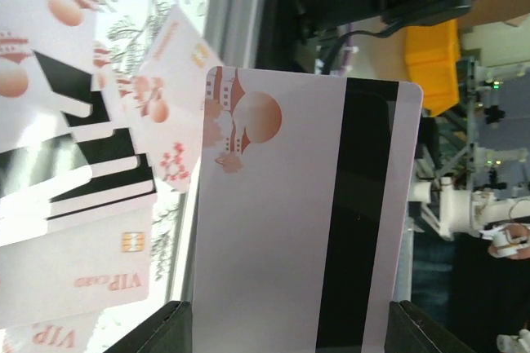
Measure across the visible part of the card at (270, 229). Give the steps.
Real size ≈ 5.3 cm
Endpoints: (198, 223), (398, 241)
Apparent size = √((398 - 198)² + (241 - 223)²) = 201 px
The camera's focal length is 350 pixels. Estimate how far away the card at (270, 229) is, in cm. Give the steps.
Depth = focal length · real size / apparent size = 350 · 5.3 / 201 = 9.2 cm
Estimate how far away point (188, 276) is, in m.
0.192
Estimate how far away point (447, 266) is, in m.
0.861
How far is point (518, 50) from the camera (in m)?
2.155
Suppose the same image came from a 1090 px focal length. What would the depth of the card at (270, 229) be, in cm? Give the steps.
Depth = focal length · real size / apparent size = 1090 · 5.3 / 201 = 28.7 cm
